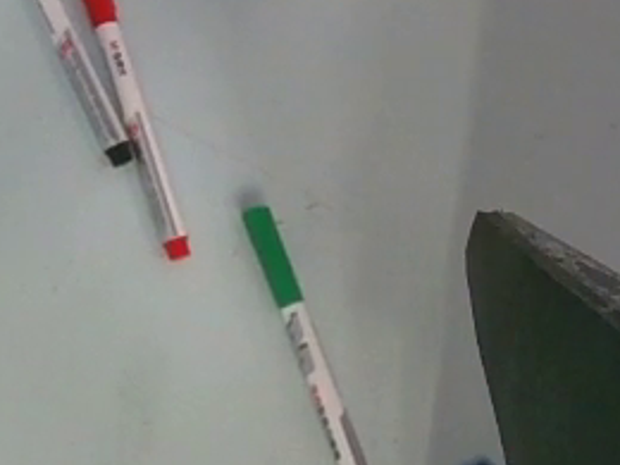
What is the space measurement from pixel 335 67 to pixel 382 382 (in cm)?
14.5

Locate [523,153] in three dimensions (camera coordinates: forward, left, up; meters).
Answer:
(0.536, -0.106, 0.041)

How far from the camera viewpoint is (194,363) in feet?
1.30

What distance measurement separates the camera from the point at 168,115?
1.385ft

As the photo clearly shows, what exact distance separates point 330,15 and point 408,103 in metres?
0.06

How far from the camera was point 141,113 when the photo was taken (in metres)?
0.41

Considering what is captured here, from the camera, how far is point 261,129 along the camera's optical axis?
1.469 feet

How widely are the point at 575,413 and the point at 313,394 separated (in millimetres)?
307

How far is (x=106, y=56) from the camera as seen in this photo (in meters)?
0.41

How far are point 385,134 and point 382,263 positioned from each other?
64mm

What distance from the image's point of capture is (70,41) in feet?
1.31

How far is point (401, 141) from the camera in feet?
1.61

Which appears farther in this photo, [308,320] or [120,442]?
[308,320]

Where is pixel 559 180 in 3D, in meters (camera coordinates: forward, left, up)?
(0.544, -0.124, 0.028)

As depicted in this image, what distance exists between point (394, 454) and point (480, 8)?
246mm

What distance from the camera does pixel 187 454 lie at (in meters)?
0.38

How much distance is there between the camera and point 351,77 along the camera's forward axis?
487 mm

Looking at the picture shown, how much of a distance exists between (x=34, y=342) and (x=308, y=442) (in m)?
0.12

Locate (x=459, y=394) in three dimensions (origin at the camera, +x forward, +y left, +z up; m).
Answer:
(0.464, -0.062, -0.068)
